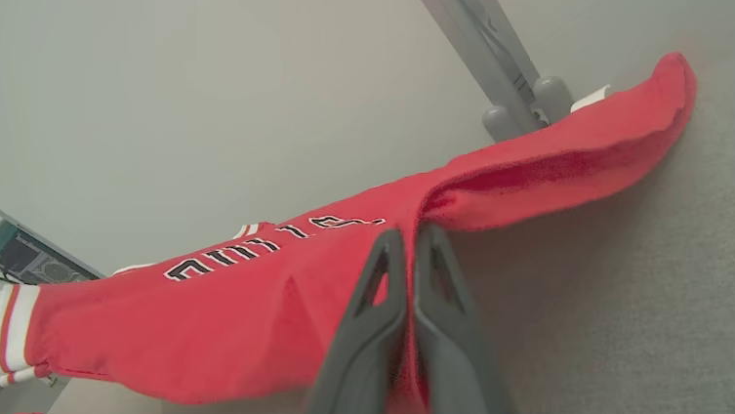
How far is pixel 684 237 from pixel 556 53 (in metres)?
0.40

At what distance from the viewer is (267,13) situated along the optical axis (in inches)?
23.85

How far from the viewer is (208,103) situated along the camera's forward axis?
721 millimetres

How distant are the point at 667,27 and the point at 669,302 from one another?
442 millimetres

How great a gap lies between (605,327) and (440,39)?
44.7 cm

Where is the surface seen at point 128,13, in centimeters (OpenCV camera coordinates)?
(-29.4, -23.9, 60.9)

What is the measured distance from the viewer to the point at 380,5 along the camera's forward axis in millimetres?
563

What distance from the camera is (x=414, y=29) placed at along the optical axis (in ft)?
1.88

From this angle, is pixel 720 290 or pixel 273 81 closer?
pixel 720 290

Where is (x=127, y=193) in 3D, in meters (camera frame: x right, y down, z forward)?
(-0.410, -0.023, 0.854)

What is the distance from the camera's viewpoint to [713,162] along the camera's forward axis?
231 millimetres

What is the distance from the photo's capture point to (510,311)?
0.813 feet

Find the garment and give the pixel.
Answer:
(200,327)

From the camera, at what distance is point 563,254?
25.3 centimetres

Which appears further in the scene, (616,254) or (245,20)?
(245,20)

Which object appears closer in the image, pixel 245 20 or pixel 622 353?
pixel 622 353

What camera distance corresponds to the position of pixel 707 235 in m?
0.20

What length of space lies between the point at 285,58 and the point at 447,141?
0.25 metres
